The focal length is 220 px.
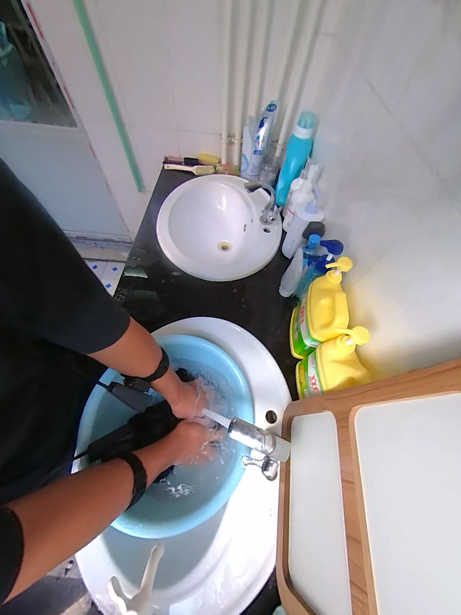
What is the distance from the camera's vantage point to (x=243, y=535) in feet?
1.356

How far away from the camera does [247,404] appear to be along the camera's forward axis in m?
0.502

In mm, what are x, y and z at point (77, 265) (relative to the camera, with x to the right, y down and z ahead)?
(-177, -49, 253)

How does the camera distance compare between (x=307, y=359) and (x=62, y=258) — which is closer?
(x=62, y=258)

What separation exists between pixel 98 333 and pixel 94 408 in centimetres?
19.3

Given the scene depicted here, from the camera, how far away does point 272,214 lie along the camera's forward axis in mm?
758

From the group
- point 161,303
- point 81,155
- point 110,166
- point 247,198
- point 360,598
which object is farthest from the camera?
point 81,155

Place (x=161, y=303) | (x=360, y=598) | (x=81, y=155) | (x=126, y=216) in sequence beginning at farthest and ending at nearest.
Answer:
(x=126, y=216)
(x=81, y=155)
(x=161, y=303)
(x=360, y=598)

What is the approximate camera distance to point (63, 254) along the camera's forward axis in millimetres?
238

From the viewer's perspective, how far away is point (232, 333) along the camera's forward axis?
583 millimetres

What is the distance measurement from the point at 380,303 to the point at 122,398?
477mm

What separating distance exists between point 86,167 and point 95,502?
152.2 centimetres

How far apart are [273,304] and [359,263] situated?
0.265 metres

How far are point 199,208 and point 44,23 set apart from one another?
0.702m

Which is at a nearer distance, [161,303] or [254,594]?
[254,594]

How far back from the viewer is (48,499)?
0.837ft

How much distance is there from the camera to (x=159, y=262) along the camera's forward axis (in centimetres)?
72.1

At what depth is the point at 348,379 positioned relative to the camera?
0.356 metres

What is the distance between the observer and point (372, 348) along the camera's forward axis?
0.377 metres

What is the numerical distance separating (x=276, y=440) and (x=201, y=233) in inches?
32.81

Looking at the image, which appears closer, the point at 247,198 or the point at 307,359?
the point at 307,359

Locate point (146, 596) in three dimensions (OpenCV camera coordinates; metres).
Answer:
(-0.104, 0.356, 0.269)

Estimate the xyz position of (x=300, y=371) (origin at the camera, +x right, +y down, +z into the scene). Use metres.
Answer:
(0.160, 0.147, 0.499)
